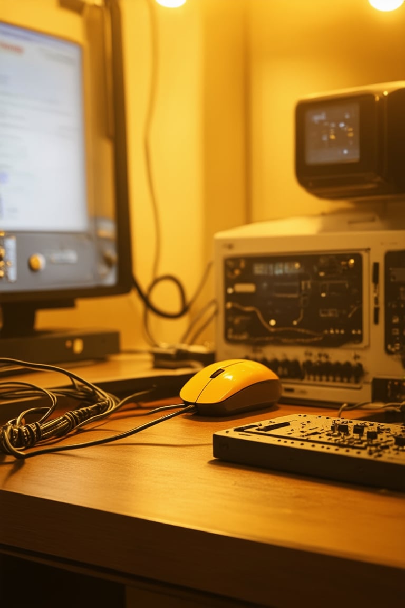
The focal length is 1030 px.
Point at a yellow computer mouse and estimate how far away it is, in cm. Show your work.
Location: (232, 388)
Edges: (180, 392), (279, 383)
Apparent size = √((279 - 180)² + (392 - 383)²) = 99 px
True size ≈ 11.0 cm
Depth = focal length × true size / apparent size = 1030 × 11.0 / 99 = 114.4 cm
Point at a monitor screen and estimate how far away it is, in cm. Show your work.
Location: (332, 134)
Edges: (322, 163), (343, 102)
Apparent size = √((343 - 322)² + (163 - 102)²) = 65 px
True size ≈ 7.8 cm
Depth = focal length × true size / apparent size = 1030 × 7.8 / 65 = 123.6 cm
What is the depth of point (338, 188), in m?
1.270
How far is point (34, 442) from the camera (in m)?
1.017
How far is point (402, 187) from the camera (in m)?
1.244
